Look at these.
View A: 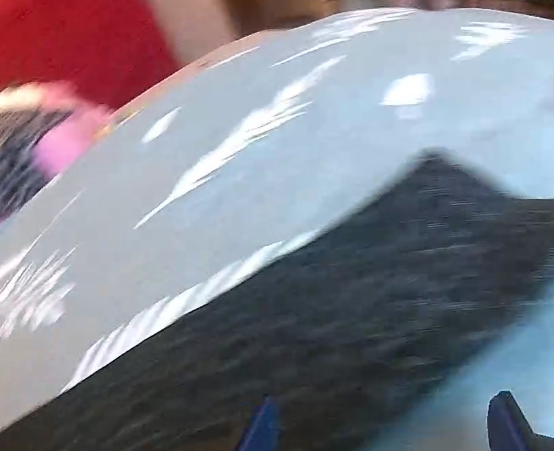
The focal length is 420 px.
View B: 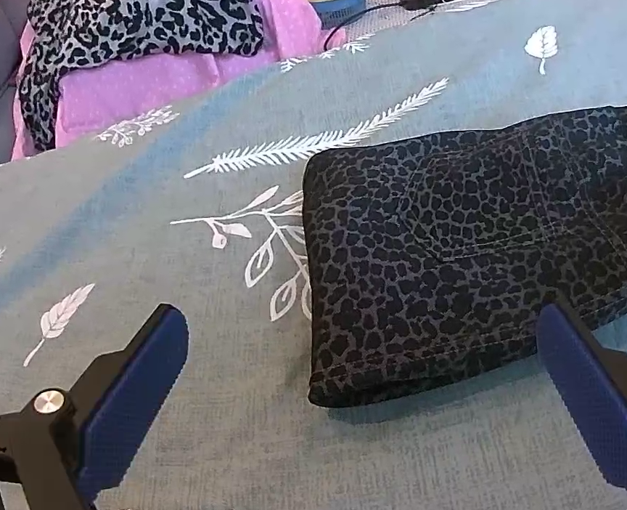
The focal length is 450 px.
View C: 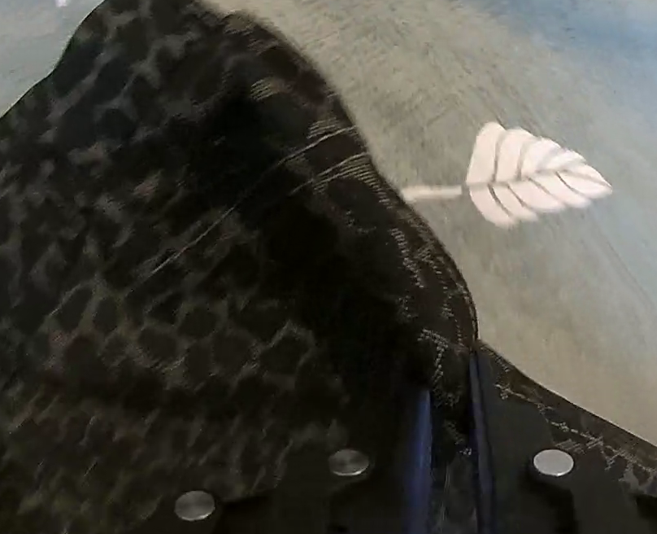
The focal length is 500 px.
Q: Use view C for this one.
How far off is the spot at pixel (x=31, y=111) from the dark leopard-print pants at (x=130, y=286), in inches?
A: 2.5 in
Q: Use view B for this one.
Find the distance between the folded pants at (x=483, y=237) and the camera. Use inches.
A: 11.6 in
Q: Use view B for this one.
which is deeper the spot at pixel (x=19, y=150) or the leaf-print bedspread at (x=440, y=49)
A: the spot at pixel (x=19, y=150)
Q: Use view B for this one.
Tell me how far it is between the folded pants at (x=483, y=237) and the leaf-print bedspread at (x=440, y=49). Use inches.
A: 13.0 in
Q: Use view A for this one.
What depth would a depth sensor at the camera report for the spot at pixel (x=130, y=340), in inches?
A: 11.1 in
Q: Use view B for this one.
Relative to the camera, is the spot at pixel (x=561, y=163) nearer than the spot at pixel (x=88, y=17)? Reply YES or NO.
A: YES
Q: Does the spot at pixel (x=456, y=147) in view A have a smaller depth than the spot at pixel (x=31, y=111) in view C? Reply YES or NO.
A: NO
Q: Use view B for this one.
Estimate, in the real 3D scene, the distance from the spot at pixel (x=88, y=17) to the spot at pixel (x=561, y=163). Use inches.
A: 38.2 in
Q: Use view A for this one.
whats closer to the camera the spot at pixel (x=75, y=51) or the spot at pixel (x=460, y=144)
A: the spot at pixel (x=460, y=144)
